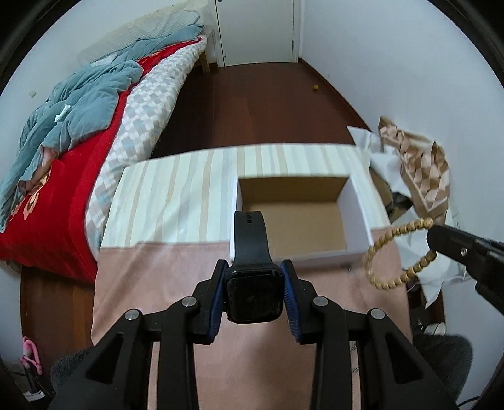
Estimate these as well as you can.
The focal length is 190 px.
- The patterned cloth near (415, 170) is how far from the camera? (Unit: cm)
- 58.7 cm.
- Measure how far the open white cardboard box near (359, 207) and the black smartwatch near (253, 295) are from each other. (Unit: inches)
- 8.4 in.
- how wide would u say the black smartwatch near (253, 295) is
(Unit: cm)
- 2.7 cm.
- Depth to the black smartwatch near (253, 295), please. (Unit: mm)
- 101 mm.
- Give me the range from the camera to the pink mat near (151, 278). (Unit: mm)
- 275 mm.
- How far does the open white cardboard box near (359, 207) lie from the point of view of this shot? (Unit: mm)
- 244 mm.
